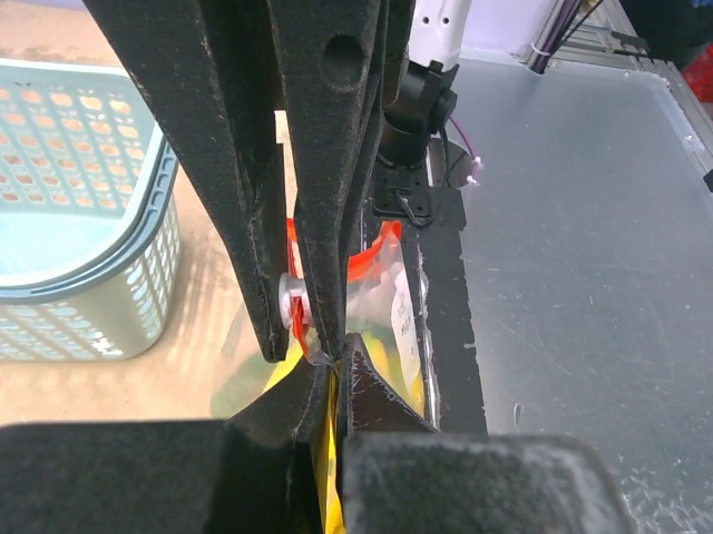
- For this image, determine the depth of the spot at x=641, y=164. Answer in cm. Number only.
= 62.7
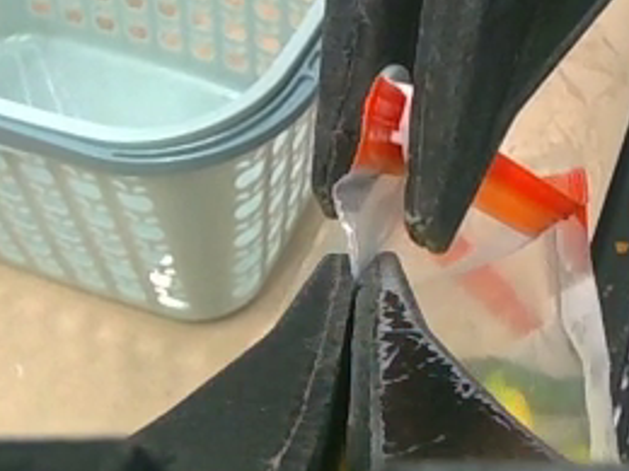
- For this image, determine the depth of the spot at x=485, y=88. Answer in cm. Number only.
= 14.2
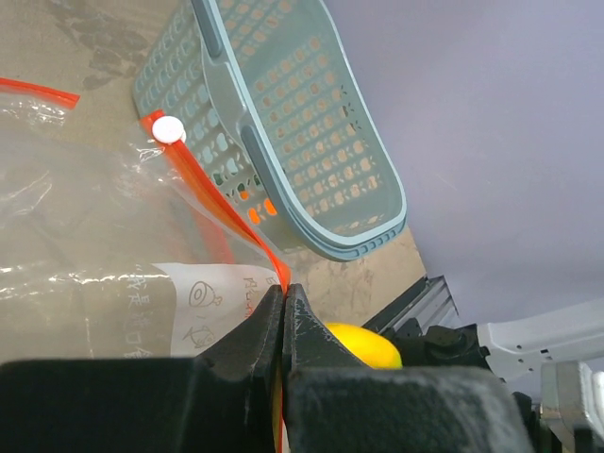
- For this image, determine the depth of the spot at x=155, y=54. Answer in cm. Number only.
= 33.7
